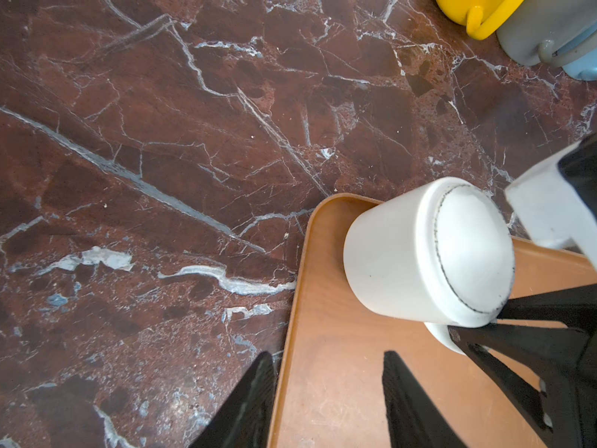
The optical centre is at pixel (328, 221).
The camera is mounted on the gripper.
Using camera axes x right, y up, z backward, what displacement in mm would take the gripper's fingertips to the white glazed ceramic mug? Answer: (54, 31, -38)
